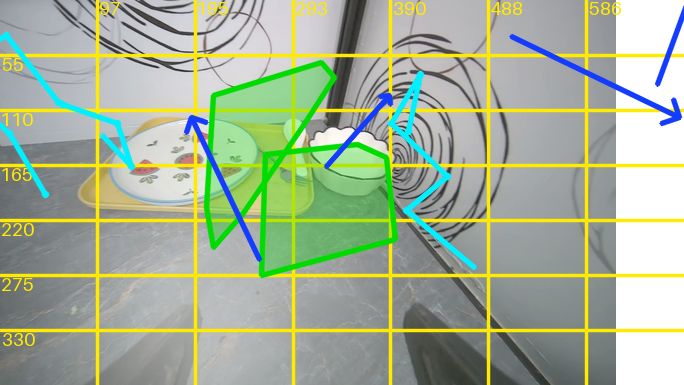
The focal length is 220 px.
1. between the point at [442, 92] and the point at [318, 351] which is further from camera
point at [442, 92]
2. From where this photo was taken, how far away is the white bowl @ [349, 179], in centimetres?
30.0
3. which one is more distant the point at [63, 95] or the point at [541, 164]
point at [63, 95]
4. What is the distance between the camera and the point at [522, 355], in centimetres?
24.3
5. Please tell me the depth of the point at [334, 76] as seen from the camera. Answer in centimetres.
48.4
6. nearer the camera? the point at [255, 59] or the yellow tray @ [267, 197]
yellow tray @ [267, 197]
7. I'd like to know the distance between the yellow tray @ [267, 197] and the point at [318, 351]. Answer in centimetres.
18.5
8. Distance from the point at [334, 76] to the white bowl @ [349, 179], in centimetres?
29.0
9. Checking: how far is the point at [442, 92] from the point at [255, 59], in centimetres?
33.0
